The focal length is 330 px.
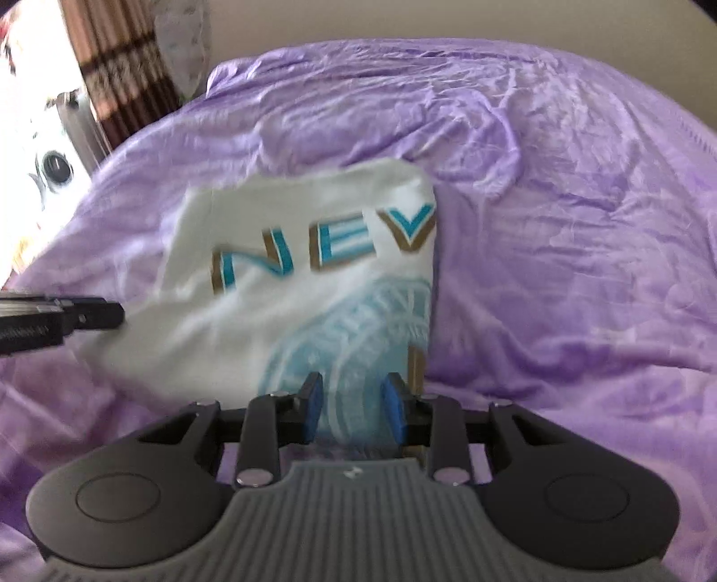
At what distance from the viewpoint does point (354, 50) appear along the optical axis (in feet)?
2.83

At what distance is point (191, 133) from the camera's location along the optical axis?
1.800 ft

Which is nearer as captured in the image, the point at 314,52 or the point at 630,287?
the point at 630,287

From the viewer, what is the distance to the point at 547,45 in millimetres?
1255

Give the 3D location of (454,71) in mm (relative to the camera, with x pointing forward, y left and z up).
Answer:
(682, -257, 587)

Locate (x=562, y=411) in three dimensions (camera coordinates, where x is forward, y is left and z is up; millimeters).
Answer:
(187, -143, -78)

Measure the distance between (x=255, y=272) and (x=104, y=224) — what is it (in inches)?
14.18

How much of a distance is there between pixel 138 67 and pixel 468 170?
2.00m

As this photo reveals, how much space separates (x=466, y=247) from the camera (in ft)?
1.05

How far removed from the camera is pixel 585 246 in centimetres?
30.5

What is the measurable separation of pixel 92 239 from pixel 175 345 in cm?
33.4

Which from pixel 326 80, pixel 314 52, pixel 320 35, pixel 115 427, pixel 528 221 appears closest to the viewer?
pixel 115 427

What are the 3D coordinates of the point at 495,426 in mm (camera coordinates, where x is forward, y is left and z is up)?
(74, -36, -32)

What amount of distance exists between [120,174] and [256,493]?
0.67 m

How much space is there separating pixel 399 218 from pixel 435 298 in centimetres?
7.5

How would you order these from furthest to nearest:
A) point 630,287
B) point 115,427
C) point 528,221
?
point 528,221 → point 630,287 → point 115,427

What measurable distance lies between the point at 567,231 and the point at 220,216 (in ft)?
1.29

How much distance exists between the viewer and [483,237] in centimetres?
32.8

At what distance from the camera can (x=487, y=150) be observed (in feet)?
1.42

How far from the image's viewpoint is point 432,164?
42.9 cm

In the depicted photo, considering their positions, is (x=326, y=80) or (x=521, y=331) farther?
(x=326, y=80)

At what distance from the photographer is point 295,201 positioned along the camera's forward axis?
32.6 cm

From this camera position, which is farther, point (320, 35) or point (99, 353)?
point (320, 35)
